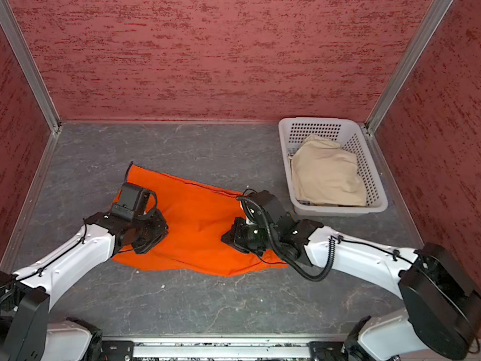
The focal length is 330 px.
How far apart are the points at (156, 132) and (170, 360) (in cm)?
71.7
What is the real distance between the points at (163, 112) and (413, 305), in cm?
96.7
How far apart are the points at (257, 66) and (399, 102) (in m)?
0.50
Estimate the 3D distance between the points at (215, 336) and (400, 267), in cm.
49.6
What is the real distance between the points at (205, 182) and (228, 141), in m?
0.20
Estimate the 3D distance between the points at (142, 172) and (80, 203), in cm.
21.0
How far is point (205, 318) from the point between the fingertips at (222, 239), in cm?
19.5
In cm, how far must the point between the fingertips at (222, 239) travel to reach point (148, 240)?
19.8
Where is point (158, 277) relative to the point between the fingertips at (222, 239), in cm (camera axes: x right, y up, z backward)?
-16.7, -10.7, -2.3
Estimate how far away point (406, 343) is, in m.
0.55
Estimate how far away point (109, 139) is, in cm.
118.7
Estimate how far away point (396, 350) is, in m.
0.58
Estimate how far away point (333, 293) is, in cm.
85.7
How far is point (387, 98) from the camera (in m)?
1.15
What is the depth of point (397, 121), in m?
1.15
